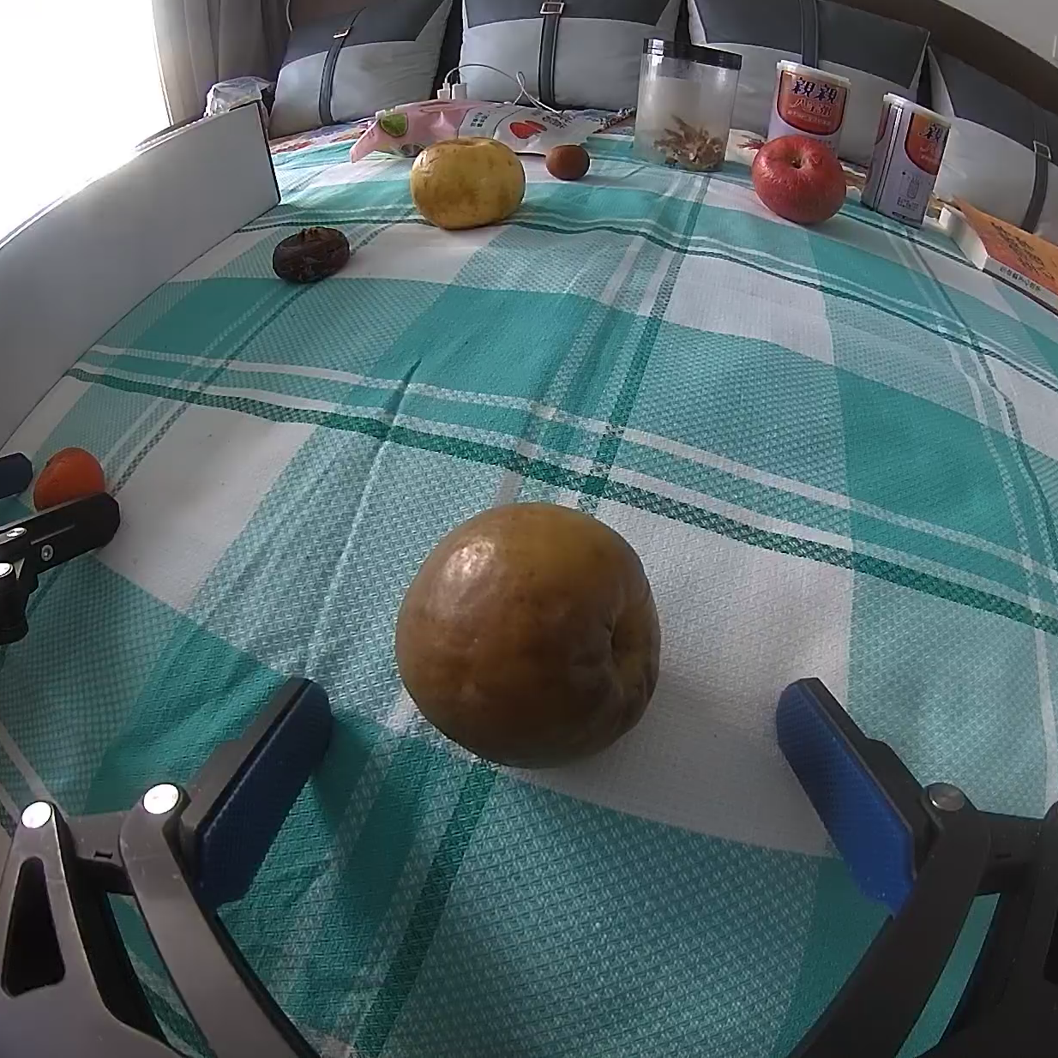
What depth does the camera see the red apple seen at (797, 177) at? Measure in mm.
About 254 mm
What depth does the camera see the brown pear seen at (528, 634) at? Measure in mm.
About 73 mm
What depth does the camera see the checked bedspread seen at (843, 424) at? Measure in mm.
About 160 mm
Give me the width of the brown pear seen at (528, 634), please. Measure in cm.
About 4 cm
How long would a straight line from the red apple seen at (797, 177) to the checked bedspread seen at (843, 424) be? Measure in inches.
About 9 in
